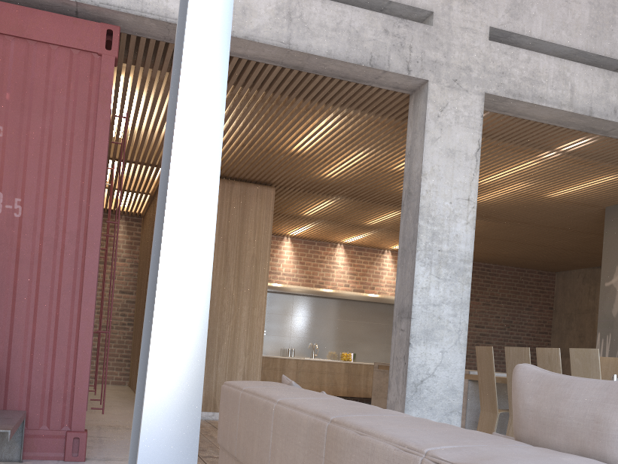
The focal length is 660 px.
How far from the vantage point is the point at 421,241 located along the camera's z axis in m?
5.40

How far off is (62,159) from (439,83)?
9.88 ft

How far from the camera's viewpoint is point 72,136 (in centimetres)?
478

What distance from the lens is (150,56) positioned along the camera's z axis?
220 inches

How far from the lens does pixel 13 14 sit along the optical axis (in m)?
4.75

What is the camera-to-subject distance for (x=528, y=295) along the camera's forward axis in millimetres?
15025

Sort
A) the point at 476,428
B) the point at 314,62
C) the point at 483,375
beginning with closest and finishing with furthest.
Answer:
the point at 314,62 < the point at 483,375 < the point at 476,428

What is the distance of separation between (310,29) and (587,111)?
2602 mm

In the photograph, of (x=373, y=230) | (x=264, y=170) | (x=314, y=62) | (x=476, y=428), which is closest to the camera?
(x=314, y=62)

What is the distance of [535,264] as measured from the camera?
1440 centimetres

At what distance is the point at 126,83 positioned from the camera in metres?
6.18

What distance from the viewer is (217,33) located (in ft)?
3.36

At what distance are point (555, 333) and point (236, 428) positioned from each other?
523 inches

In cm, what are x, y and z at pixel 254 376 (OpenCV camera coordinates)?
(-73, 193, 873)

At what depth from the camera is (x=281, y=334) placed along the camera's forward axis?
12.6 m

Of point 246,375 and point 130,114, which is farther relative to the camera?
point 246,375

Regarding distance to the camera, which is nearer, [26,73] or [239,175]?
[26,73]

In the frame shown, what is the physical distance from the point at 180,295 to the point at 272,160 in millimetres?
7300

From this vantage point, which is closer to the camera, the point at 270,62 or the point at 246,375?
the point at 270,62

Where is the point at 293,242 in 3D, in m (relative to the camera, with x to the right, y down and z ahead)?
(-0.32, 0.23, 13.39)

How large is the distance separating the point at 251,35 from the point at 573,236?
7880mm

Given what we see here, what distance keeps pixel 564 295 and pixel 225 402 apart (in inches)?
512

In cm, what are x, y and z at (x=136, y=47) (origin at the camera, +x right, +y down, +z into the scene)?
(-143, -151, 579)
